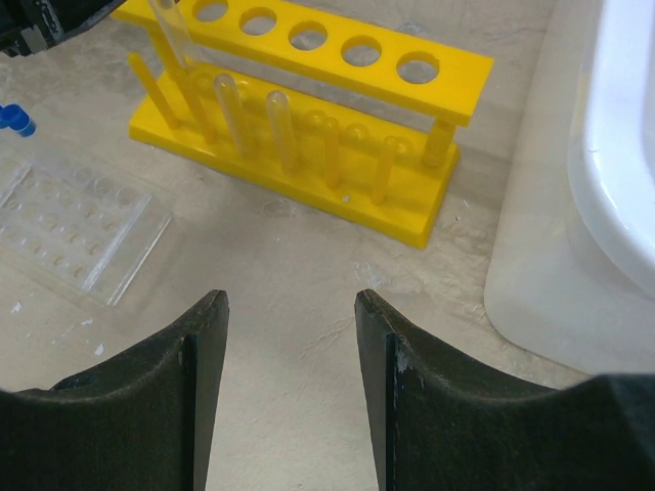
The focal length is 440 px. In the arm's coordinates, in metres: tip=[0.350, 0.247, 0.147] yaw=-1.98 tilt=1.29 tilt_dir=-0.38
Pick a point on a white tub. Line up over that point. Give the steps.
White tub: at (605, 276)
Spot straight below the gripper: (317, 359)
Offset right in the image ≈ 0.102 m
Offset up in the image ≈ 0.003 m
Image right, in the arm's axes = (cos(yaw), sin(yaw)) = (cos(-1.98), sin(-1.98)) = (-0.398, -0.917)
Image up, in the arm's axes = (-sin(yaw), cos(yaw)) = (0.917, -0.398)
Move = offset right * image right + offset up * image up = 0.102 * (-0.398, -0.917) + 0.003 * (0.917, -0.398) = (-0.038, -0.095) m
Target = tip + move = (0.350, 0.247) + (-0.038, -0.095) = (0.312, 0.152) m
Length of the move = sqrt((-0.038)^2 + (-0.095)^2) = 0.102 m
Lined up before moving (within 0.02 m)? 0.102 >= 0.02, so no
